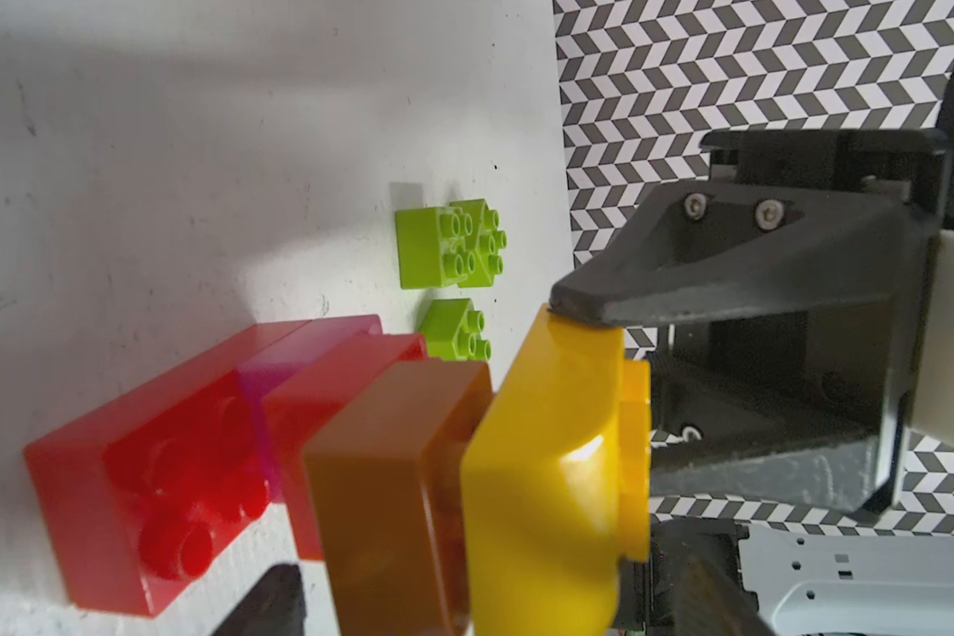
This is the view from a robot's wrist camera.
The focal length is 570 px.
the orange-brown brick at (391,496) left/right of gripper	Left
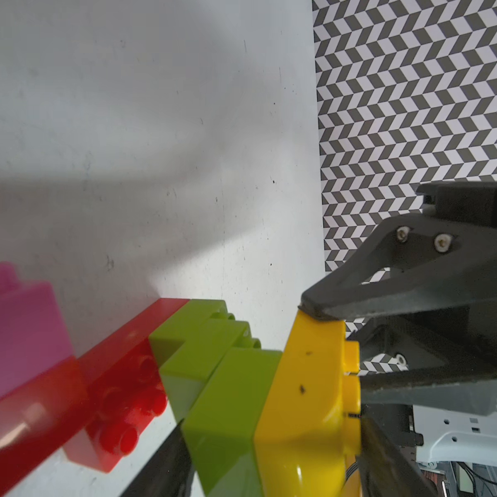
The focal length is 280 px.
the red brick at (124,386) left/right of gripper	Left
